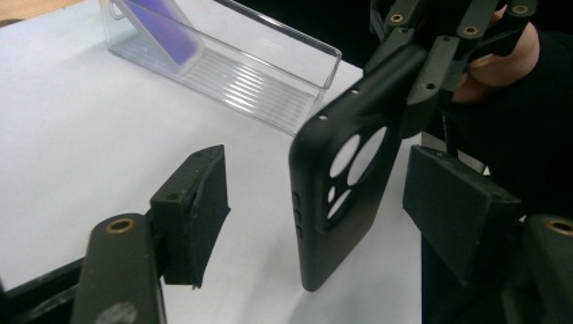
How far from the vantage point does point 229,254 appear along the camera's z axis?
0.760ft

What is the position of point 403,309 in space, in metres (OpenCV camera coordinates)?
(0.099, 0.126, 0.248)

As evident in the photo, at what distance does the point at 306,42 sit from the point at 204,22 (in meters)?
0.150

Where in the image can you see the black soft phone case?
[341, 196]

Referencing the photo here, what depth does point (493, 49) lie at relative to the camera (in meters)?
0.131

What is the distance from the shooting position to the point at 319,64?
36.2 centimetres

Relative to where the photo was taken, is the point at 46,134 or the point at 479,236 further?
the point at 46,134

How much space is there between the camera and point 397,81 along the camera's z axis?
11.9 cm

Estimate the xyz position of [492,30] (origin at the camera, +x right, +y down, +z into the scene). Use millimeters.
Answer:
(92, -59, 131)

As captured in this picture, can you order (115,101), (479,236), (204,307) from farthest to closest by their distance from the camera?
(115,101)
(204,307)
(479,236)

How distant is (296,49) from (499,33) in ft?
0.866

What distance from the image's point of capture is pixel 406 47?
0.125 m

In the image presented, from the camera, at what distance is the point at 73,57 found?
314mm

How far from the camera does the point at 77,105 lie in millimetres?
277

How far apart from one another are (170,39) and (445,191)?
1.148 feet

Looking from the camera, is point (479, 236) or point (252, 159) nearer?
point (479, 236)

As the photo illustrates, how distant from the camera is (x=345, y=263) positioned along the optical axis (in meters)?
0.258

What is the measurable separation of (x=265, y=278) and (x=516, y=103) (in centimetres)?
24.1
